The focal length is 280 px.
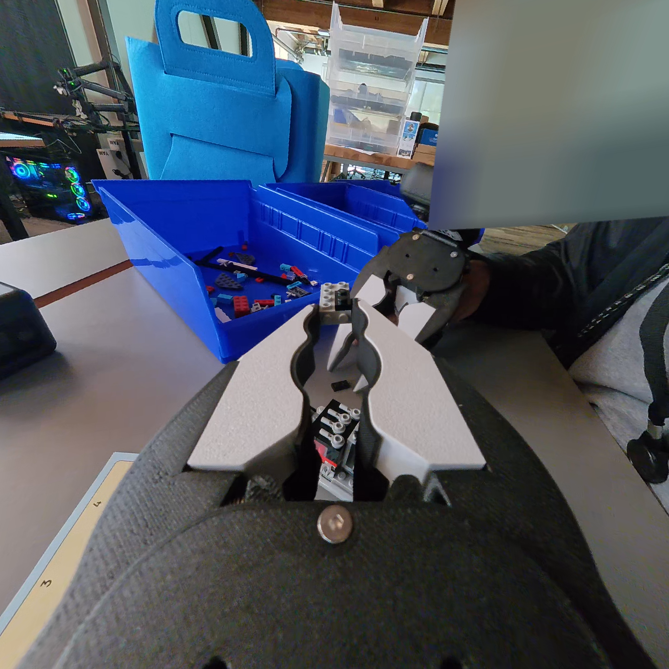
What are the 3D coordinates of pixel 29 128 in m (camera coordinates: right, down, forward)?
(-2.634, -1.782, 2.426)

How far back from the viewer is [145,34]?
157.53 inches

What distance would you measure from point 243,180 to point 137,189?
0.510ft

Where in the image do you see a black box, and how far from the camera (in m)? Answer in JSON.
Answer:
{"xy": [21, 333], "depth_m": 0.219}

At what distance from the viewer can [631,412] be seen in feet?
0.827

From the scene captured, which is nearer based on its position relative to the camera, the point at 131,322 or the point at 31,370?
the point at 31,370

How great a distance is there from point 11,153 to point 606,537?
12.874 feet

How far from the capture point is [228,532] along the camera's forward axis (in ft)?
0.161

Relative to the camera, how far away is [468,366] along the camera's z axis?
1.043ft

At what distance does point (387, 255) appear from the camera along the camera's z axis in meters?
0.272

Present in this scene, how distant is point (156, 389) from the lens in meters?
0.232

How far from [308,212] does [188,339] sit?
232 mm

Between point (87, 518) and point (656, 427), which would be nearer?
point (87, 518)

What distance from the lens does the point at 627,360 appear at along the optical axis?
0.267m

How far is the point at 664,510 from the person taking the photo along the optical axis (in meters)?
0.209

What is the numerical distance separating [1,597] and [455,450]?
0.693 feet

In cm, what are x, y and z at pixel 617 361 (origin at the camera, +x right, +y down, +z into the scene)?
(27.9, 2.7, 27.6)

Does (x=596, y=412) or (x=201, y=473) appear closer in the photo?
(x=201, y=473)
